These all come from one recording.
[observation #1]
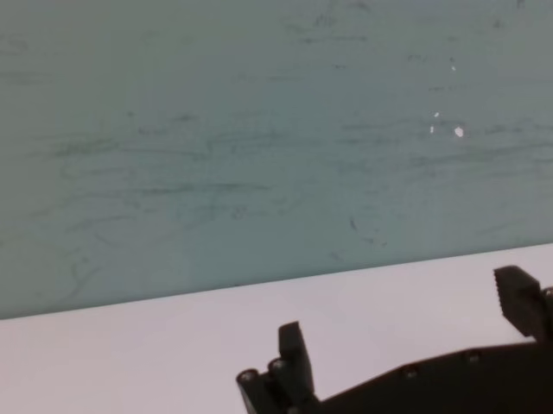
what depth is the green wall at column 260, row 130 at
I'd estimate 46.7 centimetres.
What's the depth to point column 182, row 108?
Roughly 45.4 centimetres.
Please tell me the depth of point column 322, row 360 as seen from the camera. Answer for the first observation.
Roughly 36.4 centimetres.
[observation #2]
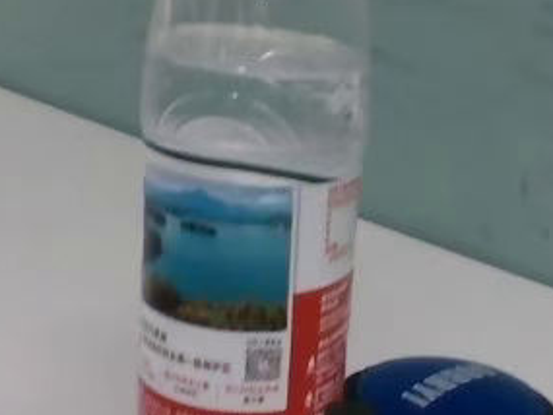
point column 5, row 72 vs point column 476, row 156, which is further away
Probably point column 5, row 72.
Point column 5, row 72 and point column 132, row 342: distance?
Looks like 51.4 centimetres.
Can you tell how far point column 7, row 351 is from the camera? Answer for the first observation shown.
About 43.6 centimetres.
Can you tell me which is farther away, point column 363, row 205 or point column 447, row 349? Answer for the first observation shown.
It's point column 363, row 205.
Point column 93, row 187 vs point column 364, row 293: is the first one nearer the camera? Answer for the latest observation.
No.
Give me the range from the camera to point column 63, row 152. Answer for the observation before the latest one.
Approximately 45.4 centimetres.
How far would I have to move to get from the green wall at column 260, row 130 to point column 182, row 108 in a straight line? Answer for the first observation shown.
I get 7.1 centimetres.
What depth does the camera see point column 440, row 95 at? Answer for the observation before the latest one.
Estimated at 47.9 centimetres.
